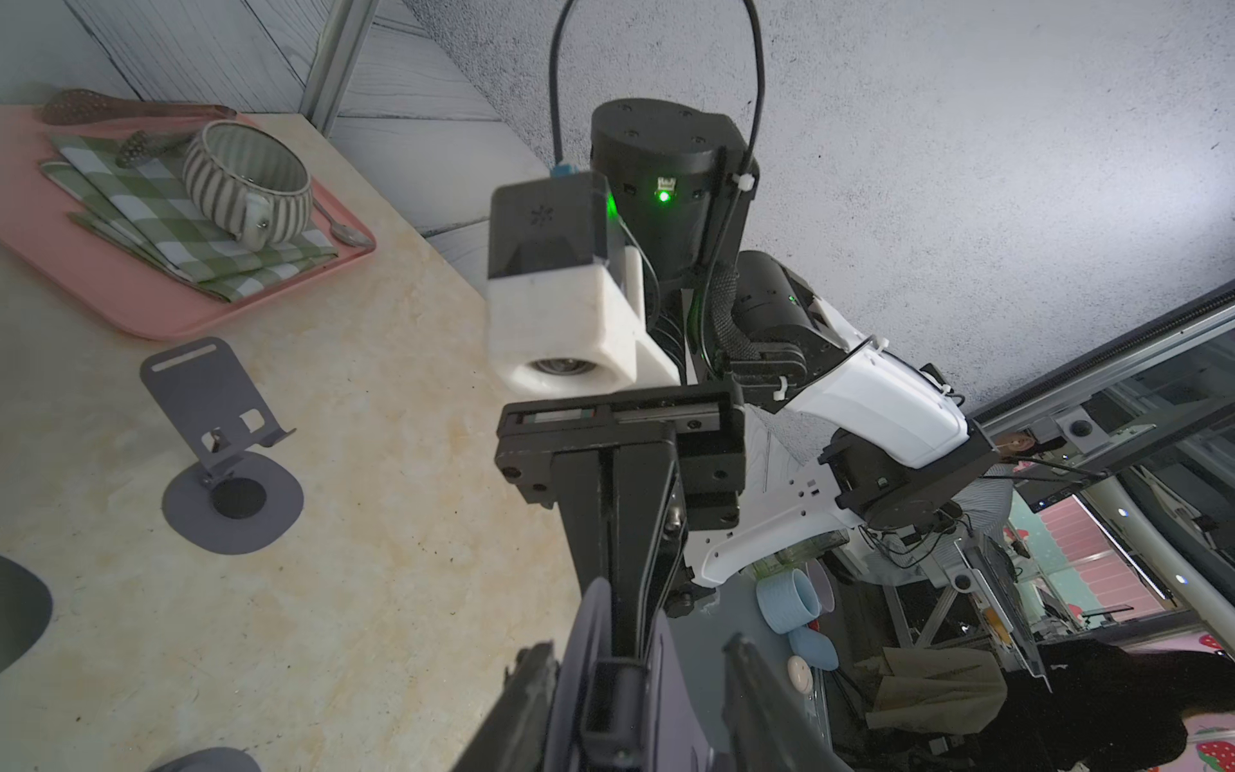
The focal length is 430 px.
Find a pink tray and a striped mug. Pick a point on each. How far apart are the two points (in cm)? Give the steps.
Pink tray: at (139, 298), depth: about 37.4 cm
Striped mug: at (272, 204), depth: about 42.7 cm
Offset in the image plane: about 12.2 cm
Depth offset = 42.7 - 37.4 = 5.3 cm
Total distance = sqrt(offset in the image plane^2 + depth offset^2) = sqrt(12.2^2 + 5.3^2) = 13.3 cm
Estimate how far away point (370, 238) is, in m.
0.58
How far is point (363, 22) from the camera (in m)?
0.56
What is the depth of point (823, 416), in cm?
29.1
